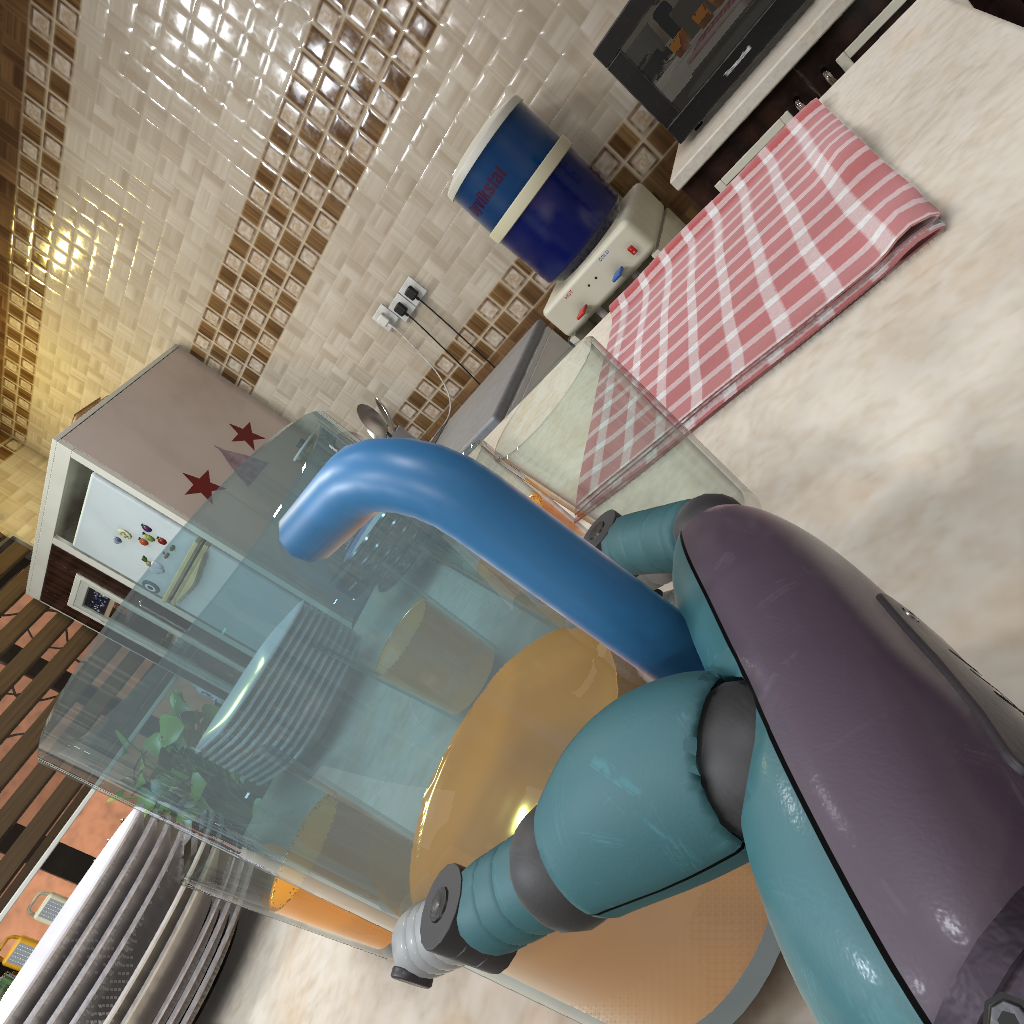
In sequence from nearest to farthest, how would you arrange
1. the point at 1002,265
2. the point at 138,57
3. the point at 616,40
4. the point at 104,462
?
1. the point at 1002,265
2. the point at 616,40
3. the point at 138,57
4. the point at 104,462

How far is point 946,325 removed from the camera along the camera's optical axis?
0.274 metres

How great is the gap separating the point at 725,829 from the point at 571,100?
2.140 m

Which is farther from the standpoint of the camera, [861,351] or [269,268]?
[269,268]

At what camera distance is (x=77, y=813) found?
295.4 centimetres

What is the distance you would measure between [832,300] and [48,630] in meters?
3.931

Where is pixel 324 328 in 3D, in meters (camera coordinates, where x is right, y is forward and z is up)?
(-0.767, 2.577, 0.750)

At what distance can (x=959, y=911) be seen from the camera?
0.195 ft

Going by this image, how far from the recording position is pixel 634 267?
173.0cm

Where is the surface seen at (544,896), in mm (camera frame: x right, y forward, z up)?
(6, 110, -67)

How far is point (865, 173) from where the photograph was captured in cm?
42.5

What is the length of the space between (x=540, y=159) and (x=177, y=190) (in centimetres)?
148.6

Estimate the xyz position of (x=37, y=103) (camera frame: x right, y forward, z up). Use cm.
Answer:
(-168.3, 223.6, 144.9)

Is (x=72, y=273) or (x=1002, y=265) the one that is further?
(x=72, y=273)

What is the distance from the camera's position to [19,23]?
2.066 m

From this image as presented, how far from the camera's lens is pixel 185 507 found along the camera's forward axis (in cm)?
248.1

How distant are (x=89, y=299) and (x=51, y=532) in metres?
1.041

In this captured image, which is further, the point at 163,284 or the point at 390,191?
the point at 163,284

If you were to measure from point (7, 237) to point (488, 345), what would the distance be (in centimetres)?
211.8

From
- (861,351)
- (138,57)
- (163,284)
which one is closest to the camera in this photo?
(861,351)

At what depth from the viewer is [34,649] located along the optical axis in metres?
3.169

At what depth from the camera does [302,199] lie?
223.1 cm

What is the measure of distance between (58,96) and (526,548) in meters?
3.001
